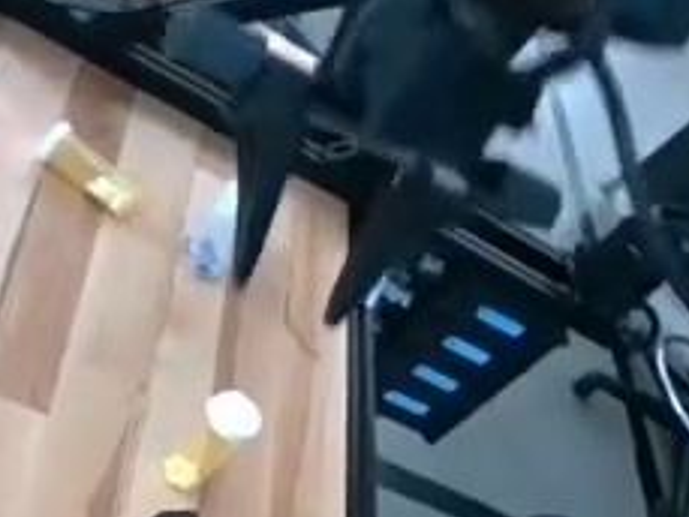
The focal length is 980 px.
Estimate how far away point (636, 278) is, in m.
0.820
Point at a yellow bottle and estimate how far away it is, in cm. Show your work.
Position in the image: (67, 154)
Endpoints: (46, 134), (128, 208)
Span in pixels = sqrt((128 - 46)^2 + (208 - 134)^2) = 110 px
Real span ≈ 6.5 cm
Depth = focal length * real span / span in pixels = 980 * 6.5 / 110 = 57.9 cm
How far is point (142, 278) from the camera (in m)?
0.585
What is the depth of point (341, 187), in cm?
75.2
